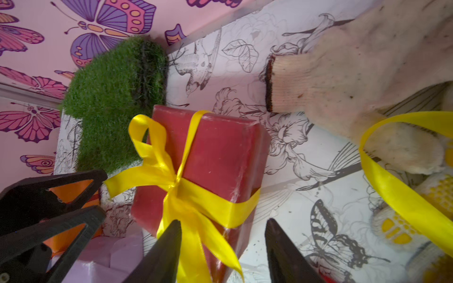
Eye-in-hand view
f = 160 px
Q: I'd like the distance from the camera to the pale knitted glove @ 343,81.
A: approx. 16 cm
Q: Does the pale knitted glove @ 343,81 lie on the left-hand or right-hand side of the gripper?
A: right
Q: How much do I need to move up or down, in my own frame, to center the gripper on the pale knitted glove @ 343,81?
A: up: 6 cm
